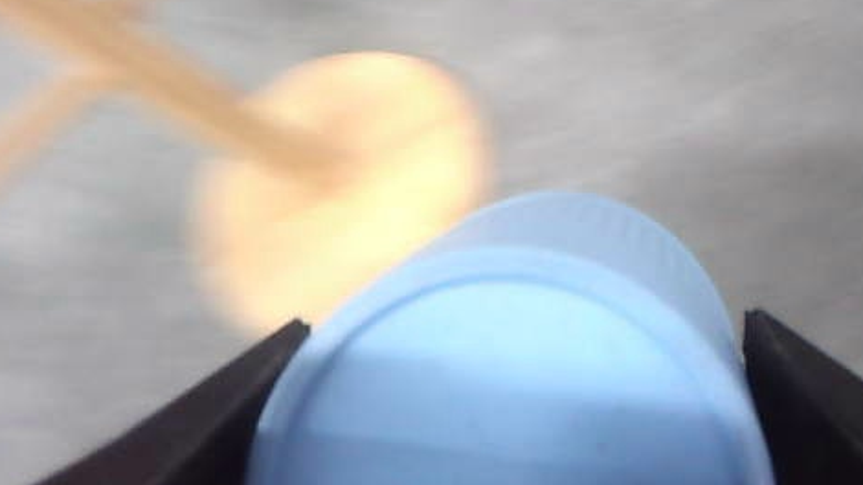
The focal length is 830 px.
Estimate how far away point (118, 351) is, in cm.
43.2
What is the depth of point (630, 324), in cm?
8.5
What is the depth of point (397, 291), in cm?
8.7
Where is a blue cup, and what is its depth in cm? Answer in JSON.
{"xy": [522, 414], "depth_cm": 8.5}
